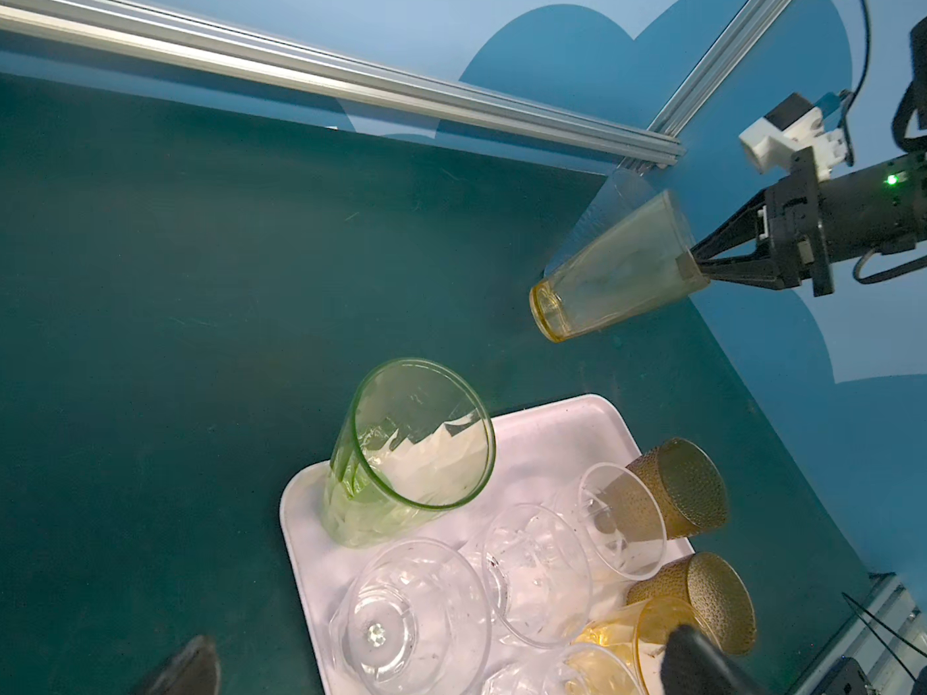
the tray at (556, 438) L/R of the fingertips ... Right.
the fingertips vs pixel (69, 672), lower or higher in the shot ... Higher.
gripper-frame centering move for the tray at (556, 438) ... Right: 0.12 m, down: 0.17 m.
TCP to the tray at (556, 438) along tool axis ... 0.32 m.
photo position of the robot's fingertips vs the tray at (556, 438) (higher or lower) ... Lower.
